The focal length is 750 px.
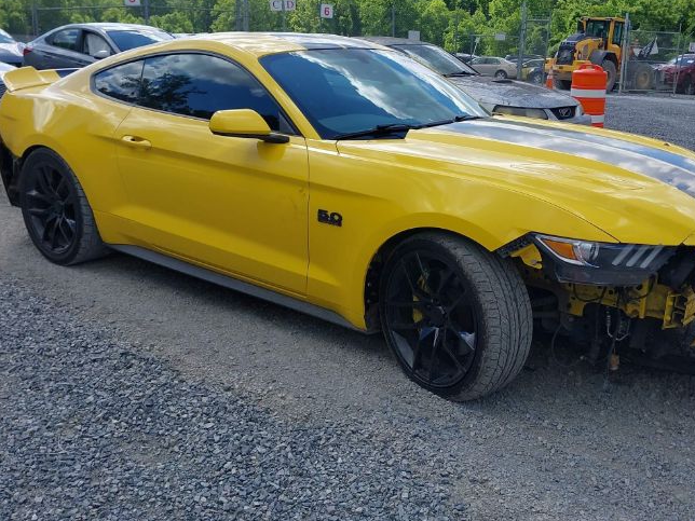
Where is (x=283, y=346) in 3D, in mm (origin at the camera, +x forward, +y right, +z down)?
(3861, -327, 441)

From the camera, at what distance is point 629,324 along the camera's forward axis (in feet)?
10.2

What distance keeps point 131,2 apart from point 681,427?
943 inches

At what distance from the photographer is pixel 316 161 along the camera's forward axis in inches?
139

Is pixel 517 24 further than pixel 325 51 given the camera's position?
Yes

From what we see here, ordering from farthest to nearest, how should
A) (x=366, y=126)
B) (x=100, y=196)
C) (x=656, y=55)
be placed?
(x=656, y=55)
(x=100, y=196)
(x=366, y=126)

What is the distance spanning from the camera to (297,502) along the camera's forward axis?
262 centimetres

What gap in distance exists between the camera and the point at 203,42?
4259 mm

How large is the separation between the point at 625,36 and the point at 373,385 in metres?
26.2

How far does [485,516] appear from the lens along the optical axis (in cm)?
255

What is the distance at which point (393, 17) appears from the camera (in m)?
30.1

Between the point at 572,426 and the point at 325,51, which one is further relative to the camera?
the point at 325,51

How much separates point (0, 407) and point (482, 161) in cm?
232

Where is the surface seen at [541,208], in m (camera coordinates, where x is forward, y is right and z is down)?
(2.92, 0.77, -0.21)

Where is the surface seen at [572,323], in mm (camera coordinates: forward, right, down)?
(3220, 980, 273)

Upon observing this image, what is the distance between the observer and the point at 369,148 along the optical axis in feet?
11.5

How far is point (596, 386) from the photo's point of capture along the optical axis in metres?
3.46

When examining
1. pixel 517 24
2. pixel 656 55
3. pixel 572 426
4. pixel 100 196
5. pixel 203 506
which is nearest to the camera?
pixel 203 506

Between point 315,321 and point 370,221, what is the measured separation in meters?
1.02

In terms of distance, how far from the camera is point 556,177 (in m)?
3.11

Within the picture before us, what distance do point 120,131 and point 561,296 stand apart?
8.97 feet

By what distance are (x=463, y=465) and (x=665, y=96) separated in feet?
85.6

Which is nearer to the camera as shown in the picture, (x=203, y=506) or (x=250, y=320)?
(x=203, y=506)
